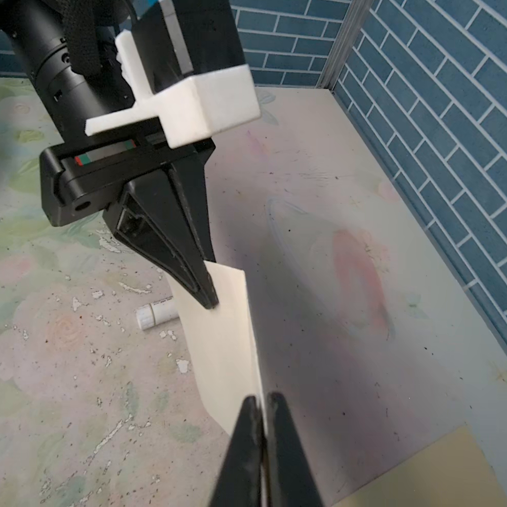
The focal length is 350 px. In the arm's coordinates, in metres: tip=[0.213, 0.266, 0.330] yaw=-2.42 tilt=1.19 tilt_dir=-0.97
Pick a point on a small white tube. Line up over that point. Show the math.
Small white tube: at (156, 312)
Spot straight below the gripper: (158, 495)
Gap right in the picture: about -0.031 m
Gap up in the picture: about 0.158 m
Picture right, in the arm's axes = (cos(yaw), sin(yaw)) = (cos(-2.42), sin(-2.42)) = (-0.751, -0.661)
Picture up, in the arm's axes = (-sin(yaw), cos(yaw)) = (0.661, -0.751)
Move = gap right * picture right + gap up * picture up = -0.031 * (-0.751, -0.661) + 0.158 * (0.661, -0.751) = (0.128, -0.098) m
New position = tip + move = (0.213, 0.266) + (0.128, -0.098) = (0.341, 0.168) m
Distance to move = sqrt(0.128^2 + (-0.098)^2) = 0.161 m
Lined up before moving (within 0.02 m)? 0.161 >= 0.02, so no
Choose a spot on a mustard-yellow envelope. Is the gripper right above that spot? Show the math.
Mustard-yellow envelope: at (434, 472)
Spot straight below the gripper: (158, 495)
Gap right in the picture: about 0.315 m
Gap up in the picture: about 0.023 m
Picture right, in the arm's axes = (cos(yaw), sin(yaw)) = (cos(-2.42), sin(-2.42)) = (-0.751, -0.661)
Picture up, in the arm's axes = (-sin(yaw), cos(yaw)) = (0.661, -0.751)
Move = gap right * picture right + gap up * picture up = 0.315 * (-0.751, -0.661) + 0.023 * (0.661, -0.751) = (-0.221, -0.225) m
New position = tip + move = (0.213, 0.266) + (-0.221, -0.225) = (-0.008, 0.041) m
Distance to move = sqrt((-0.221)^2 + (-0.225)^2) = 0.315 m
Lined up (within 0.02 m)? 0.315 >= 0.02, so no
